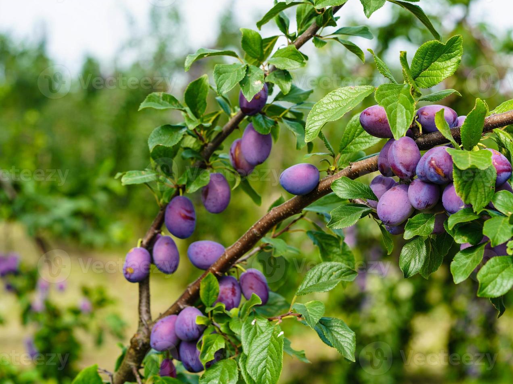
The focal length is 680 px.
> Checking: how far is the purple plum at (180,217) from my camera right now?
~31.6 in.
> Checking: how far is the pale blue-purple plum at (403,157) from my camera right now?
~24.1 in.
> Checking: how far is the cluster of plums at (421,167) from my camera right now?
~23.5 in.
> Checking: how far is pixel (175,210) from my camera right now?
~31.5 in.
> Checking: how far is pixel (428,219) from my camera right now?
~24.1 in.
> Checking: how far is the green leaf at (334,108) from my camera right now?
~23.7 in.
